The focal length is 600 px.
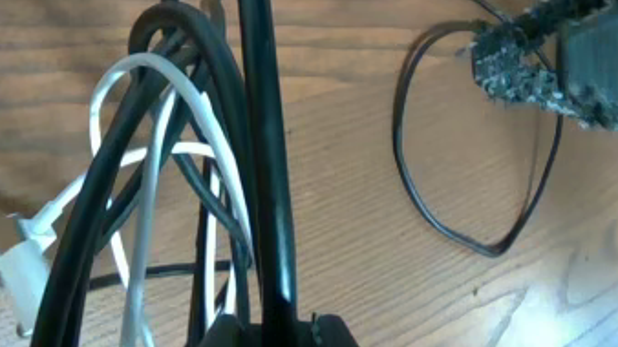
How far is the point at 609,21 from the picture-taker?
0.449 ft

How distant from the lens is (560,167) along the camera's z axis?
51.5 centimetres

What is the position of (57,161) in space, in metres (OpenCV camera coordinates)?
(-0.108, -0.005, 0.250)

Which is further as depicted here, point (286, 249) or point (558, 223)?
point (558, 223)

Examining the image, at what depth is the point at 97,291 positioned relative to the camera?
0.258 m

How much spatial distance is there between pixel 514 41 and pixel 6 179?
19.8 cm

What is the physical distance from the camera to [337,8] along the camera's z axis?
36.2cm

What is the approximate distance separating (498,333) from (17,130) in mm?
352

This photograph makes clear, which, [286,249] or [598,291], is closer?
[286,249]

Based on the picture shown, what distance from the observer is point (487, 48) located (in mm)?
184

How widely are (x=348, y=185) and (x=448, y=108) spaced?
0.376 ft

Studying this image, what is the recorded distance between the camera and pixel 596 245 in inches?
21.43

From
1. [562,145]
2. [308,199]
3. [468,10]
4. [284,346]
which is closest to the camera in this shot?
[284,346]

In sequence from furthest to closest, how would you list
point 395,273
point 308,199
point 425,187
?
point 425,187, point 395,273, point 308,199

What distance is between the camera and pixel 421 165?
1.314ft

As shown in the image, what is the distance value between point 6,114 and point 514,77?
0.195 m

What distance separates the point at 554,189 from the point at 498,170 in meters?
0.081

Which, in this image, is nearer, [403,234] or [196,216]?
[196,216]

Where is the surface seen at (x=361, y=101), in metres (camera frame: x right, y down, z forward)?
(0.032, -0.045, 0.368)

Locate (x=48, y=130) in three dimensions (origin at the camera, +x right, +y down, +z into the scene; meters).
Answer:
(-0.112, -0.018, 0.248)

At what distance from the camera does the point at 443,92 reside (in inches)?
16.58

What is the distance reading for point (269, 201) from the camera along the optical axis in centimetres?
8.8

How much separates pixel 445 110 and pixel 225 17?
0.183 m
